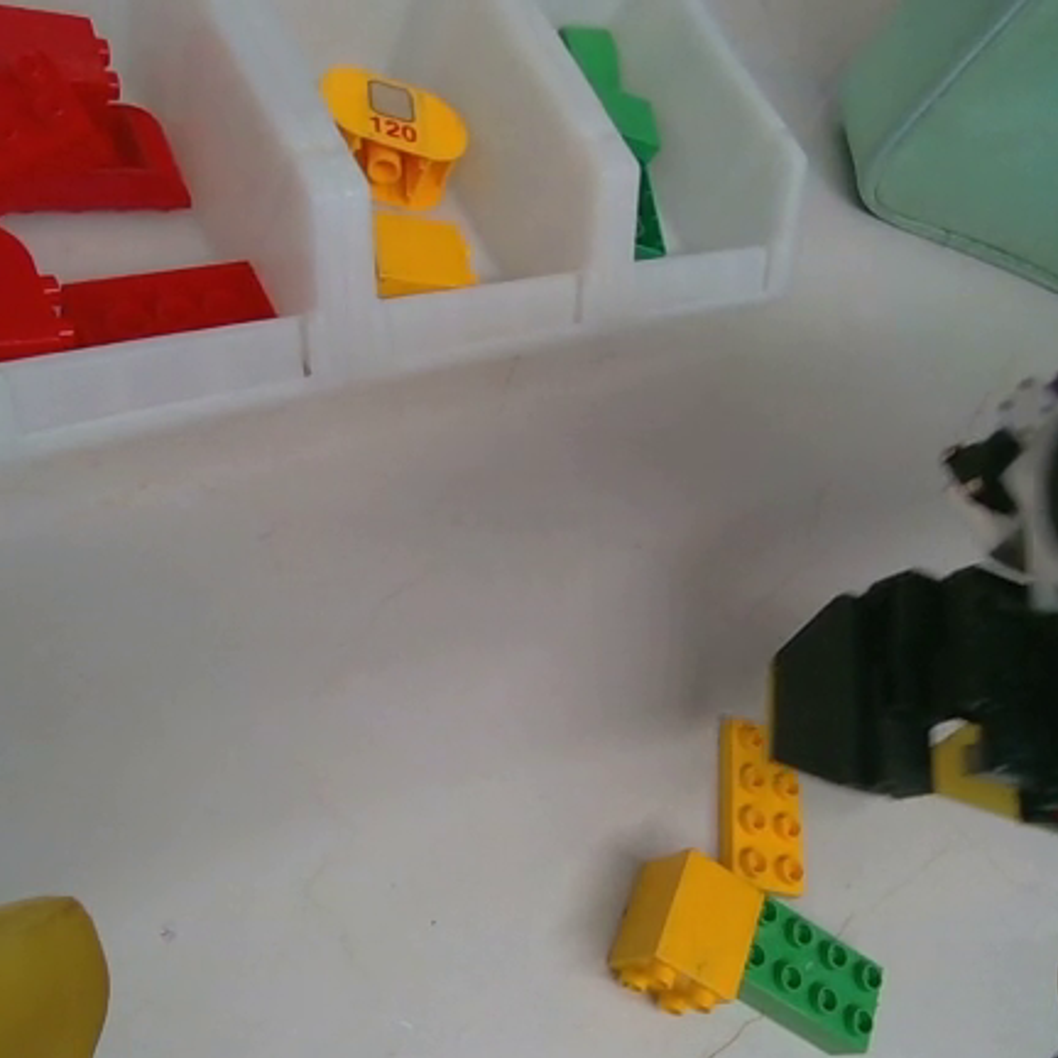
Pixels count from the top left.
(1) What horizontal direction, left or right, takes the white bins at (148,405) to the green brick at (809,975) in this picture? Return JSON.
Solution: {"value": "right"}
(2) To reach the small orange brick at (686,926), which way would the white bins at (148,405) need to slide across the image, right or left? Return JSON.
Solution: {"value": "right"}
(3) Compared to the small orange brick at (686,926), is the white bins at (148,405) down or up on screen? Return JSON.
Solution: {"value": "up"}
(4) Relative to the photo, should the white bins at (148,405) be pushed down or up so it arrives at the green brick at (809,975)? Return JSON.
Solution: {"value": "down"}
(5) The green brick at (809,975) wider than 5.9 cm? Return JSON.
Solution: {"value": false}
